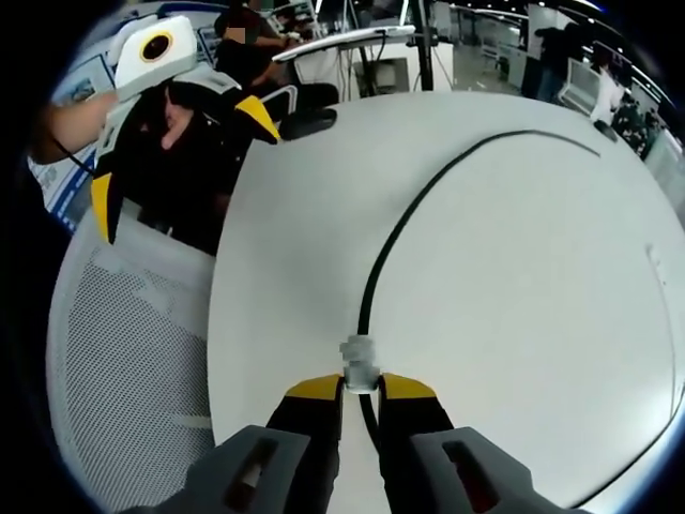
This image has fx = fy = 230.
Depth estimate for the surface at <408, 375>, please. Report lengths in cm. 13.5 cm
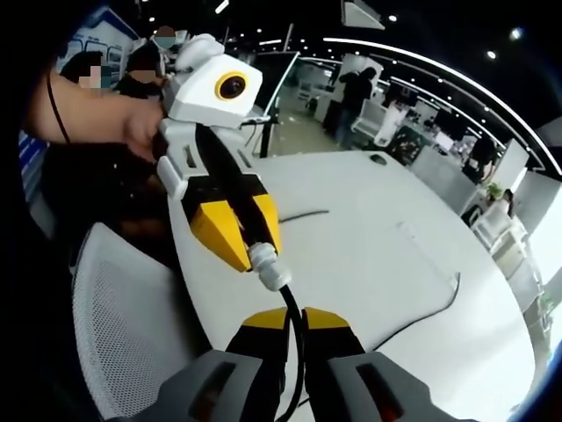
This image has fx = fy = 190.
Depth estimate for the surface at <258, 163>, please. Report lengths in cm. 59.4 cm
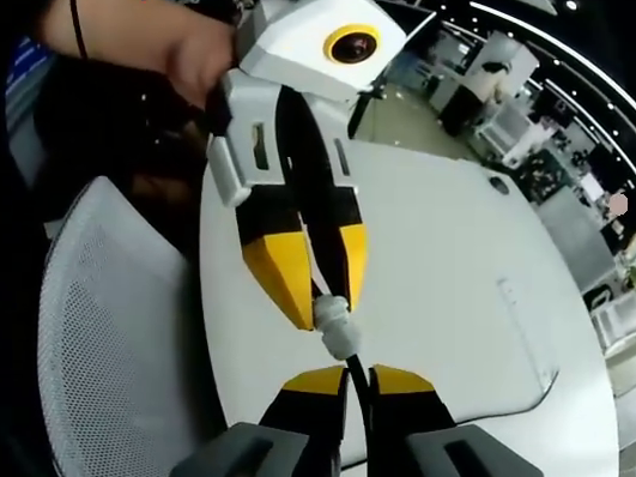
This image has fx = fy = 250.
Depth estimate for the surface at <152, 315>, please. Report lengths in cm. 25.5 cm
